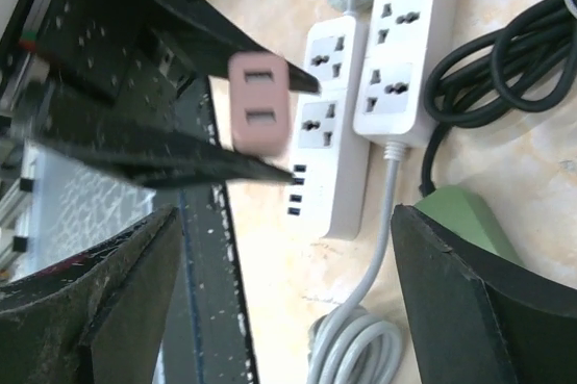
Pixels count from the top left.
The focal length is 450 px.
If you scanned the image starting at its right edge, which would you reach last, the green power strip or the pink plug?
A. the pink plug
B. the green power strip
A

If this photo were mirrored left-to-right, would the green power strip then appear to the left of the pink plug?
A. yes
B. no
A

